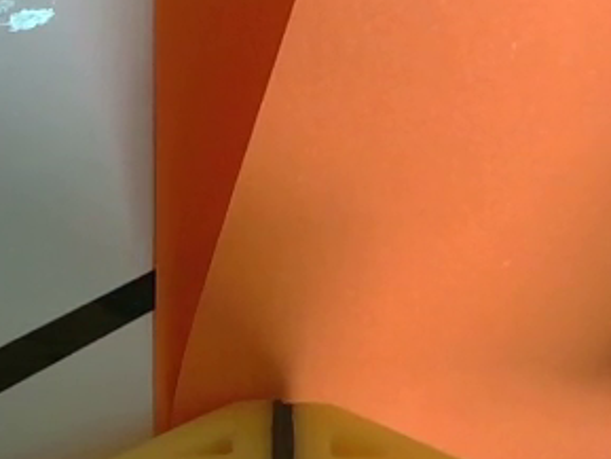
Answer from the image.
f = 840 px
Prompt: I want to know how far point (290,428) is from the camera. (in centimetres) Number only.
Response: 8.6

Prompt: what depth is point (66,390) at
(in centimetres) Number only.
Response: 8.0

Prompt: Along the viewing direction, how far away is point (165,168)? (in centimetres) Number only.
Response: 8.4

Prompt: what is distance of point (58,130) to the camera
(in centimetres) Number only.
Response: 7.4

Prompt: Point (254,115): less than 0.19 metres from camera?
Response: Yep

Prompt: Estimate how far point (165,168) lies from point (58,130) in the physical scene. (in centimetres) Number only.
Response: 1.3

